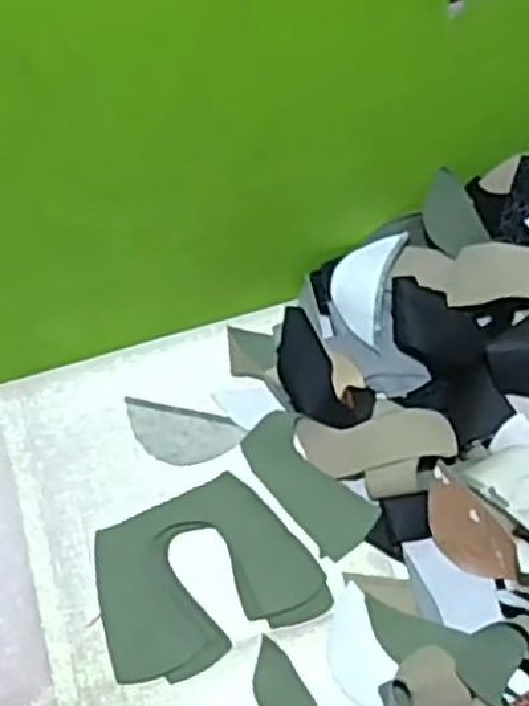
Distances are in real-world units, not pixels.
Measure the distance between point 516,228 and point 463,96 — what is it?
114 mm

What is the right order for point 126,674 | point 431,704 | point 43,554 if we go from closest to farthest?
point 431,704, point 126,674, point 43,554

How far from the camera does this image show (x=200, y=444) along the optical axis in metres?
0.736

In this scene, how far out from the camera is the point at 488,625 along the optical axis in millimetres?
622

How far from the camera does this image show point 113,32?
0.548 m

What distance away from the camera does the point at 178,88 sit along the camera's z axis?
1.923ft

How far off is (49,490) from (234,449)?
5.99 inches

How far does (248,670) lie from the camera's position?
2.066ft

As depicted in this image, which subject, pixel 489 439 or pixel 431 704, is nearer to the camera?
pixel 431 704

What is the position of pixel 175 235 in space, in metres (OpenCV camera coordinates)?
(-0.068, -0.089, 0.704)

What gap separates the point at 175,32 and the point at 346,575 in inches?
15.40

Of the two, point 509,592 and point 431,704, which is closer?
point 431,704

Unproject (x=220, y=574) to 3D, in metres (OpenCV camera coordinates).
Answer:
(-0.033, 0.169, 0.675)

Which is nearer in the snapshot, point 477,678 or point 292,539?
point 477,678

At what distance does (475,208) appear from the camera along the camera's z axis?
73.6 centimetres

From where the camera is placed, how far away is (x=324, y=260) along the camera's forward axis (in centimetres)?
77.0

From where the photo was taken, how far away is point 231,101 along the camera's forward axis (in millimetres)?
609

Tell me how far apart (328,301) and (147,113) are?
0.787ft

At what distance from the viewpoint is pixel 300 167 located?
674 mm

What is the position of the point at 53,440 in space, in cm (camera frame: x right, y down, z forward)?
(-17.5, 7.4, 75.1)

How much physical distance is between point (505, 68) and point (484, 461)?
11.24 inches

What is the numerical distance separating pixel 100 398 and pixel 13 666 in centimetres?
22.9

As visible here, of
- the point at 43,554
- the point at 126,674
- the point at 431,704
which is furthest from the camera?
the point at 43,554
